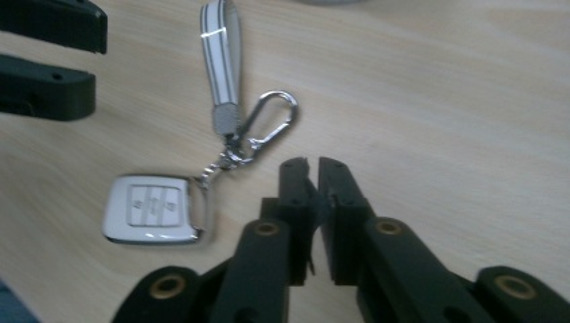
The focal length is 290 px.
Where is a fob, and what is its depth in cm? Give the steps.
Position in the image: (159, 210)
Edge pixels: (155, 242), (158, 176)
Apparent size = sqrt((158 - 155)^2 + (242 - 176)^2) = 66 px
True size ≈ 3.5 cm
Depth = focal length * true size / apparent size = 290 * 3.5 / 66 = 15.4 cm
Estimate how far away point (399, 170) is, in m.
0.136
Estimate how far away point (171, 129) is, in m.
0.183
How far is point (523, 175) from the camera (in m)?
0.121
